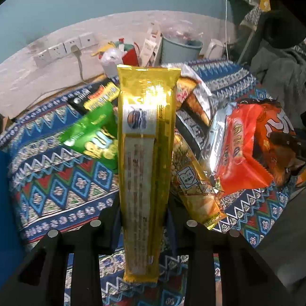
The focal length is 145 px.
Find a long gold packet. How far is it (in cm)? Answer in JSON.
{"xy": [143, 145], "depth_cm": 8.2}
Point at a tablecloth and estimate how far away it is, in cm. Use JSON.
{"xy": [60, 186], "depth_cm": 18.1}
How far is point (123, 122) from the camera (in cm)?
7.9
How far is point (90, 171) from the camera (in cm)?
20.0
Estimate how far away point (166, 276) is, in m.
0.14
